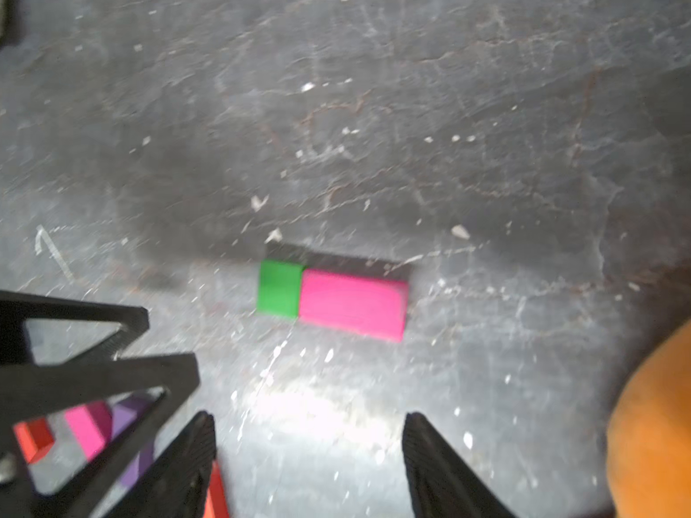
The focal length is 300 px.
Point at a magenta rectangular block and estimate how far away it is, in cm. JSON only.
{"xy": [361, 305], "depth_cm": 16.4}
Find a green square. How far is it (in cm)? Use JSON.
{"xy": [279, 292], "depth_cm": 18.1}
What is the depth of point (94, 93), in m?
0.25
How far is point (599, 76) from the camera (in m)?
0.14
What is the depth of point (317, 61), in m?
0.18
